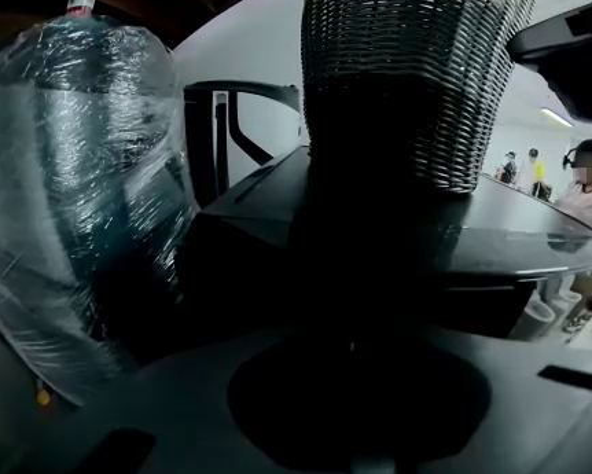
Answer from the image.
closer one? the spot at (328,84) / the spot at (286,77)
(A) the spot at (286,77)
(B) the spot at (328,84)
B

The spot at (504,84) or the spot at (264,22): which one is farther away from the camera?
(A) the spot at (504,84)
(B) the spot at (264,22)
B

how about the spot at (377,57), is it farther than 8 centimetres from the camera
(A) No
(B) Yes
B

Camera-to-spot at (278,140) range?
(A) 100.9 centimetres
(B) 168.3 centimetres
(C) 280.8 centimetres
A

